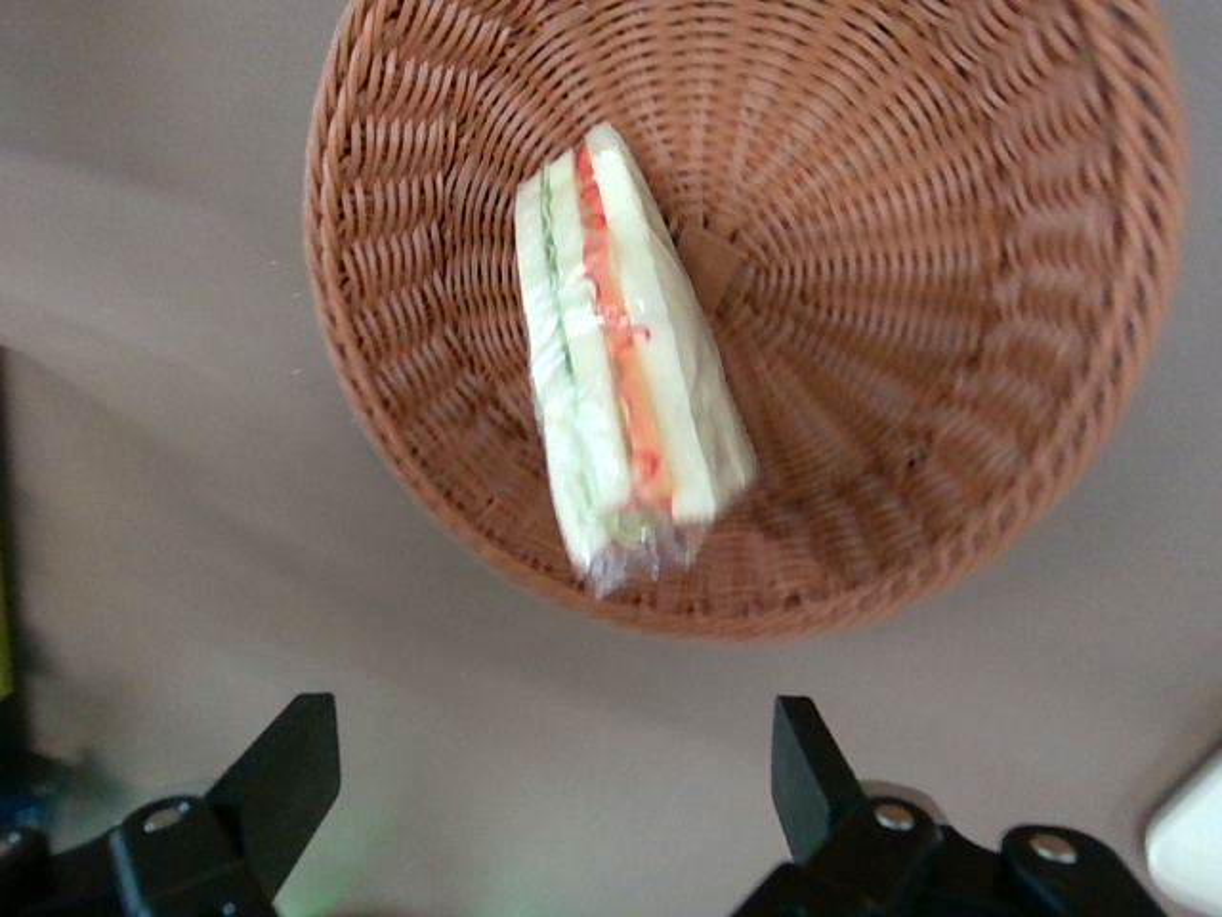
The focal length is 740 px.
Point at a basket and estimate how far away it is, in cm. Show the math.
Location: (917, 285)
Edge pixels: (321, 319), (1159, 319)
Size in pixels = 1159 − 321 = 838 px
Actual size ≈ 28.9 cm
Distance from the camera = focal length × actual size / size in pixels = 740 × 28.9 / 838 = 25.5 cm
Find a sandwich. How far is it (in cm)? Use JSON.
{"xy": [619, 384], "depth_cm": 22.3}
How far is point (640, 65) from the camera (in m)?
0.27
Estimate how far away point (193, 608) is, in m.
0.45
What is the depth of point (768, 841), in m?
0.43
